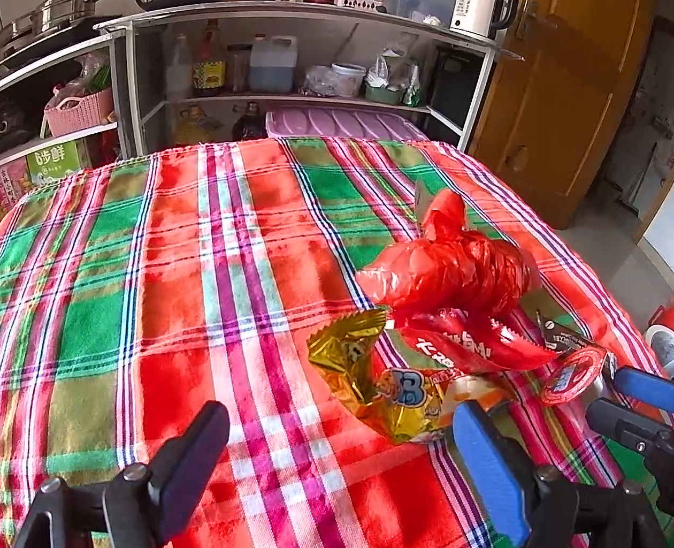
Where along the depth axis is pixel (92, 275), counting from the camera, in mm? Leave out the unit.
172
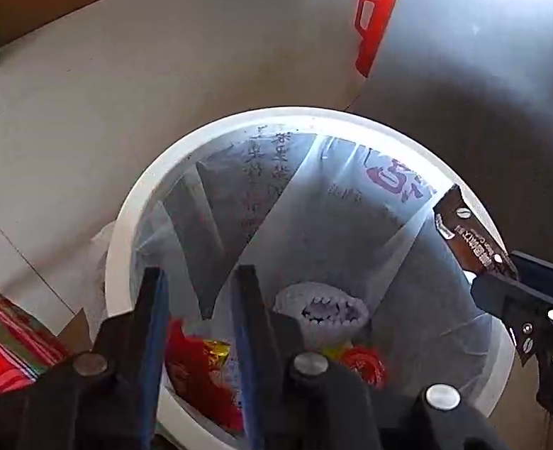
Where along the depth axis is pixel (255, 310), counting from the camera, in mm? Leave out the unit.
99
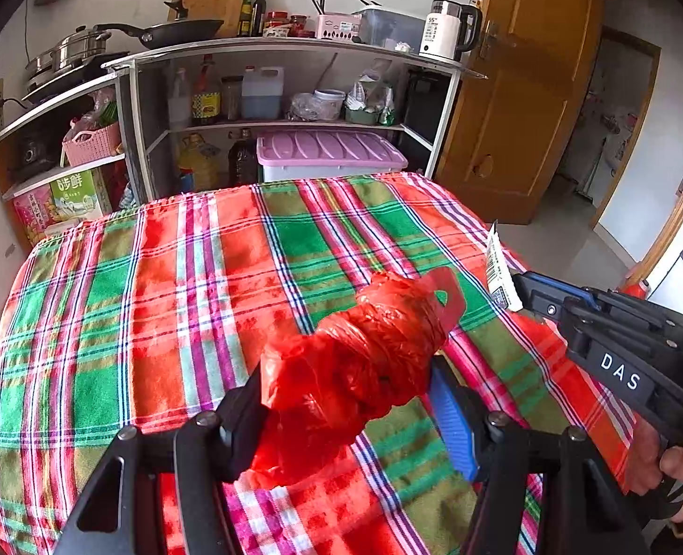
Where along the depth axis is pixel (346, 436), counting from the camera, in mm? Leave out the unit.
85
